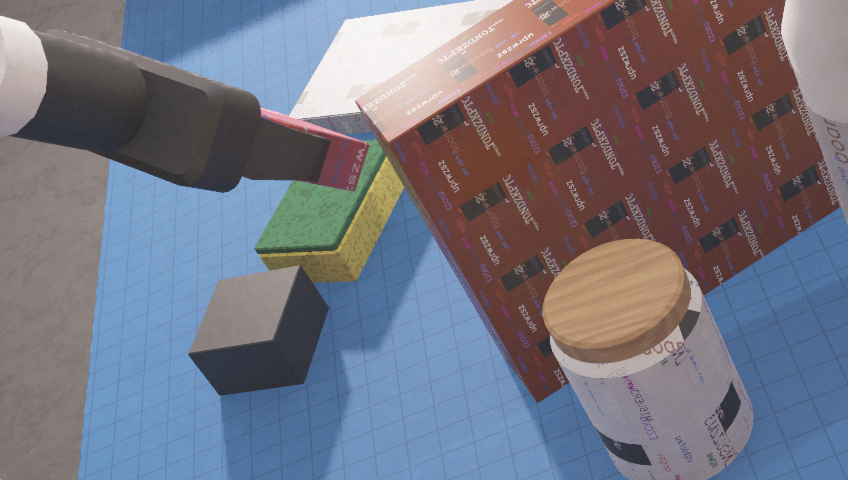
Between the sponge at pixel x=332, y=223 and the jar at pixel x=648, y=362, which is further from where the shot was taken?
sponge
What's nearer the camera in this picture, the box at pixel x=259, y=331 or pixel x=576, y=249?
pixel x=576, y=249
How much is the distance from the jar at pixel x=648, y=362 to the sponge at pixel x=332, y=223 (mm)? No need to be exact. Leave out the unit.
350
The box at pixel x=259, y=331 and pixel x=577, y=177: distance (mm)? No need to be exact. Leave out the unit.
258
